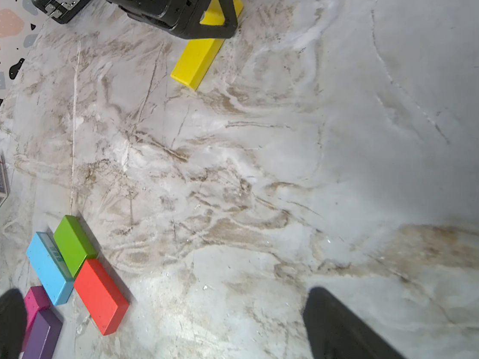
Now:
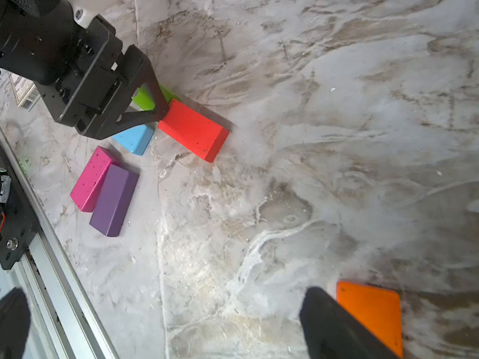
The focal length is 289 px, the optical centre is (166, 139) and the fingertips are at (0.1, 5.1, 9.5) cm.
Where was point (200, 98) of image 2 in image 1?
[112, 259]
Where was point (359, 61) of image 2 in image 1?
[225, 265]
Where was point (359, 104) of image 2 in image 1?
[222, 311]
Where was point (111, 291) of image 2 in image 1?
out of view
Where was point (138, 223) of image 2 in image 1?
out of view
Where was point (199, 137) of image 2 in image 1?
[101, 309]
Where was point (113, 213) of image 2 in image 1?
out of view
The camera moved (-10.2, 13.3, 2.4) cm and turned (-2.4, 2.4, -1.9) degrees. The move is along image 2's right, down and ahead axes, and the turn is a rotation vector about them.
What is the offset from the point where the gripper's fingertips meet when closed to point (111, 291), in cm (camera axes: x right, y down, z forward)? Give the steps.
Match in image 1: out of view, so can't triangulate
Depth ~ 26.7 cm
Right of the camera ~ -5.1 cm
Down from the camera ~ 13.2 cm
From the fingertips = (right, down, depth) - fingertips = (-5.1, 13.2, 26.7) - (0.1, 5.1, 9.5) = (-5.2, 8.1, 17.2) cm
Between the fingers? no
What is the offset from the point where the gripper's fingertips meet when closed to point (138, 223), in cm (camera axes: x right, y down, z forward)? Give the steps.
Match in image 1: out of view, so can't triangulate
Depth ~ 27.0 cm
Right of the camera ~ -2.6 cm
Down from the camera ~ 7.4 cm
From the fingertips = (right, down, depth) - fingertips = (-2.6, 7.4, 27.0) - (0.1, 5.1, 9.5) = (-2.7, 2.3, 17.5) cm
Between the fingers? no
